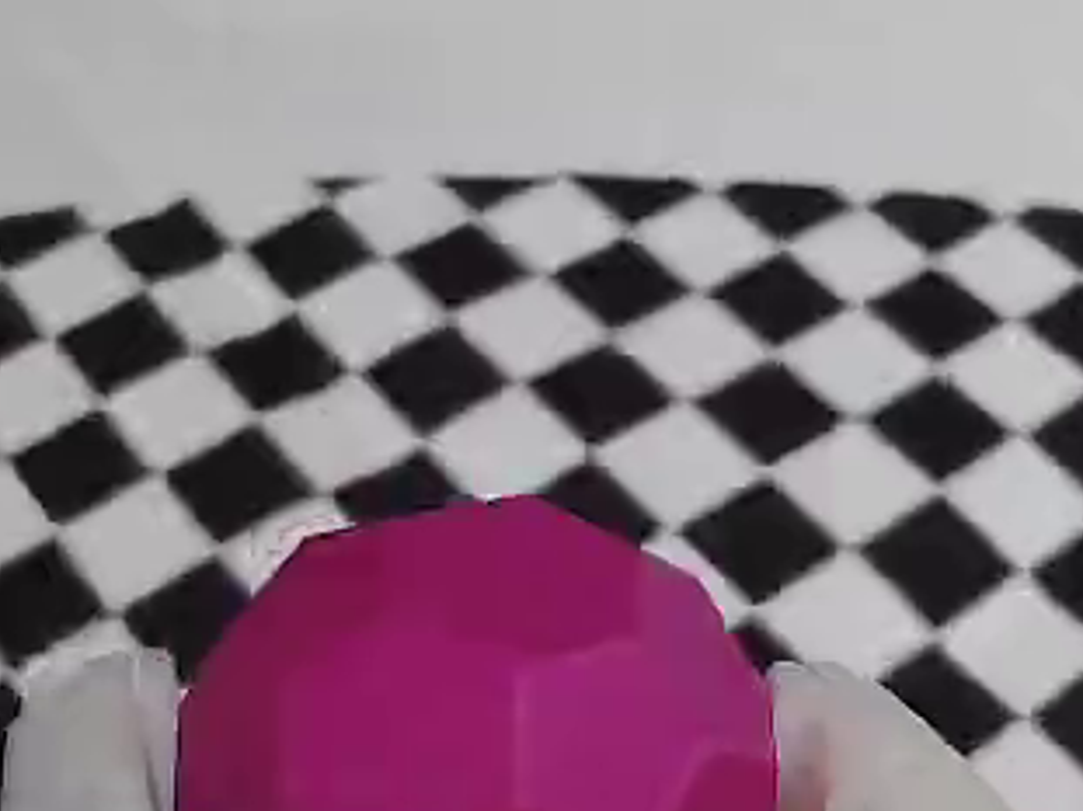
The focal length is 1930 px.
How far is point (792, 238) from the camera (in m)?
0.355
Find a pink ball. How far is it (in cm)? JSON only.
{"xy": [475, 777], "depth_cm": 10.3}
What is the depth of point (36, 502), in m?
0.310
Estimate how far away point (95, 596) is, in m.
0.297
